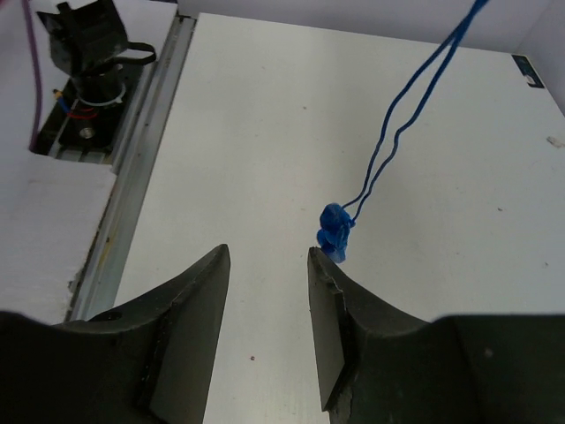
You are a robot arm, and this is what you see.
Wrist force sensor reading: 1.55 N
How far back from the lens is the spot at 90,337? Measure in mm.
43
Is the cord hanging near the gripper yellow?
No, it's blue.
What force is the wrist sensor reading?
1.55 N
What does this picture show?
It shows a black two-fingered gripper near a knotted blue cord, above a pale surface with a metal rail and dark equipment to the left.
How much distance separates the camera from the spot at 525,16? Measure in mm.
705
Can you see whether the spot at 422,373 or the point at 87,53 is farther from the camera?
point at 87,53
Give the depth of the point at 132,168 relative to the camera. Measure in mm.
464
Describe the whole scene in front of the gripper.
Two black gripper fingers reach in from the bottom of the view over a pale, lightly speckled surface. A blue cord hangs down from the upper right and ends in a blue knotted lump near the fingers. On the left, a metal rail runs along the edge of the surface, with some dark equipment beyond it.
